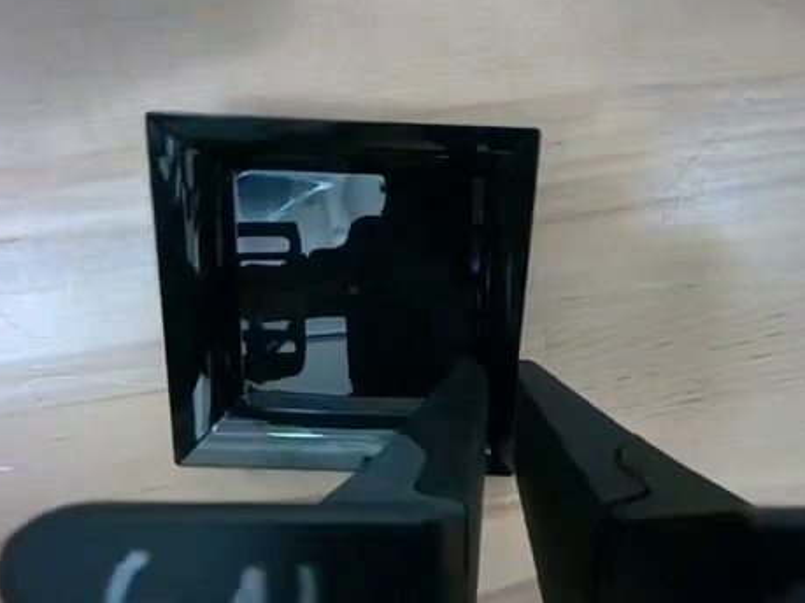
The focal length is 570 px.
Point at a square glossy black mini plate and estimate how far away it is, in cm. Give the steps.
Position in the image: (346, 225)
Opposite edges: (328, 468), (343, 121)
Size in the image = sqrt((343 - 328)**2 + (468 - 121)**2) = 347 px
Real size ~ 6.5 cm
Distance from the camera = focal length * real size / size in the image = 570 * 6.5 / 347 = 10.7 cm
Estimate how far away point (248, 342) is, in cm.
11.5
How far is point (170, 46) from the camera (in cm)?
10.2
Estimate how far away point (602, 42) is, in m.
0.10
